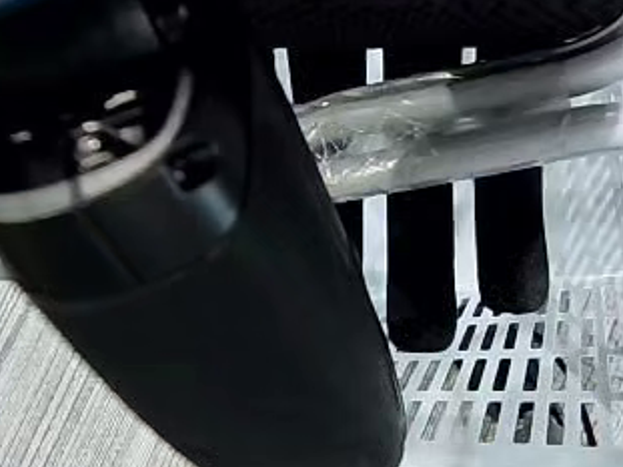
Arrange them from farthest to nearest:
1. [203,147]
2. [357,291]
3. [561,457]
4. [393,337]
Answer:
[561,457] > [393,337] > [357,291] > [203,147]

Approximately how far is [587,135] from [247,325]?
7.4 centimetres

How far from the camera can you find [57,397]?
0.76 metres

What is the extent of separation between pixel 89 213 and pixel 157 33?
0.02 m

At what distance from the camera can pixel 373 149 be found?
0.10 m

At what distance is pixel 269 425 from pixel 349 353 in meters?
0.01

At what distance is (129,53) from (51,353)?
79.5 cm

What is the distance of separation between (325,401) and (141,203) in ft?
0.12

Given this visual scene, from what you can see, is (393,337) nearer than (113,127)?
No

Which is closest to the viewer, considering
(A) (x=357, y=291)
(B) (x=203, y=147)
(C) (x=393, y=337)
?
(B) (x=203, y=147)

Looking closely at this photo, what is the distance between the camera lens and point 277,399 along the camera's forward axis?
70 millimetres

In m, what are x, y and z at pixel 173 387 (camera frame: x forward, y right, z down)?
(0.065, -0.014, 0.016)

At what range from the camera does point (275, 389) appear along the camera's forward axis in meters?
0.07

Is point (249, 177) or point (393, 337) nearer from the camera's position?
point (249, 177)

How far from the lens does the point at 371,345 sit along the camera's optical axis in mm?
78

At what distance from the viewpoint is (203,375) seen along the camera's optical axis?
0.211ft

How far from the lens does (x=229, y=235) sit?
0.06 m

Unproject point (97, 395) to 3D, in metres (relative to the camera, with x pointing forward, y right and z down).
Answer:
(0.747, -0.251, 0.192)

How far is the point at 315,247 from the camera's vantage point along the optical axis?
0.212 ft

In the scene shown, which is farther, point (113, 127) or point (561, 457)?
point (561, 457)

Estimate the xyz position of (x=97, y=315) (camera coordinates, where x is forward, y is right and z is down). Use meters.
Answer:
(0.057, -0.019, 0.007)

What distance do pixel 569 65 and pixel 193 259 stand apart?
7.6 cm

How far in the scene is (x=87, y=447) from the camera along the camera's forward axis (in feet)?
2.42
